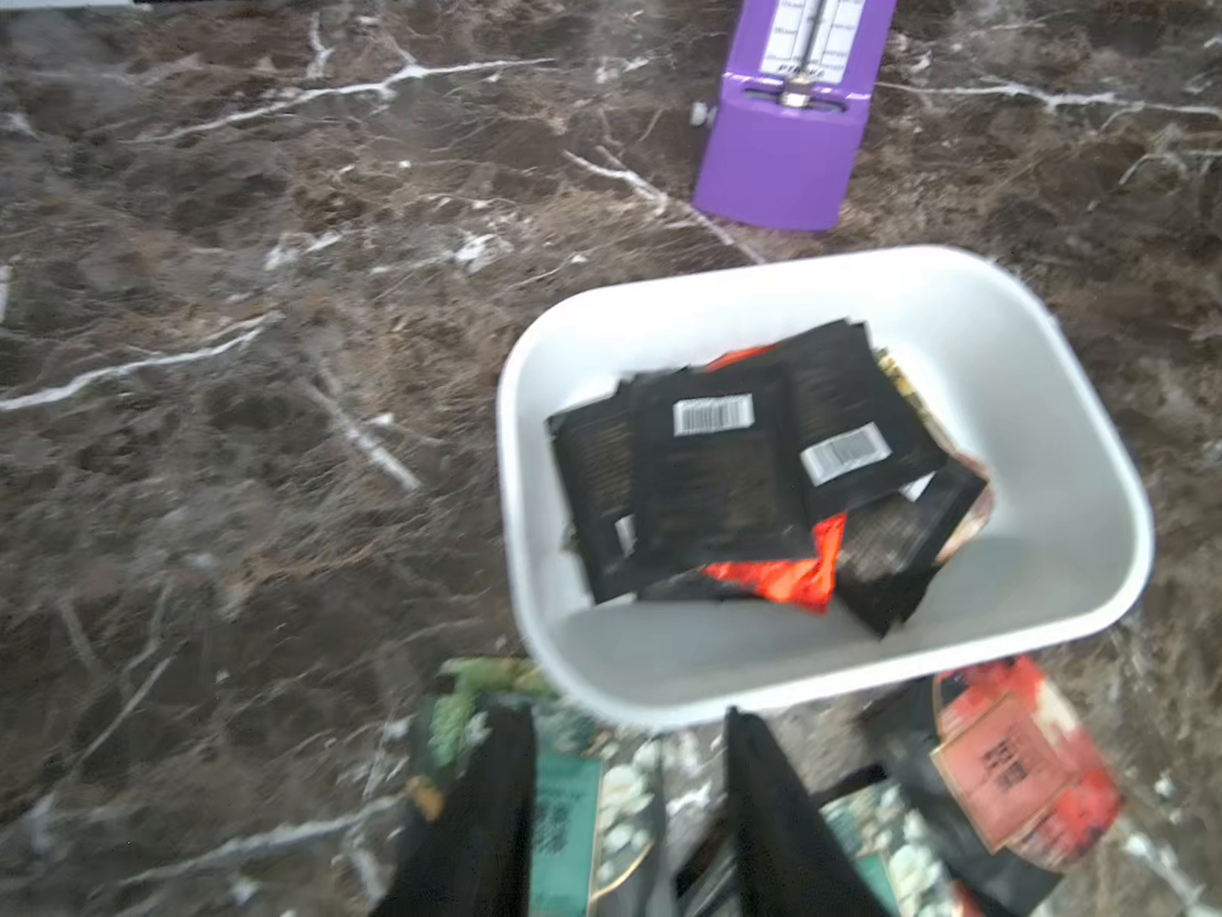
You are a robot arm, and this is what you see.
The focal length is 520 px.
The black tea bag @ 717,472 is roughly 7.2 cm across.
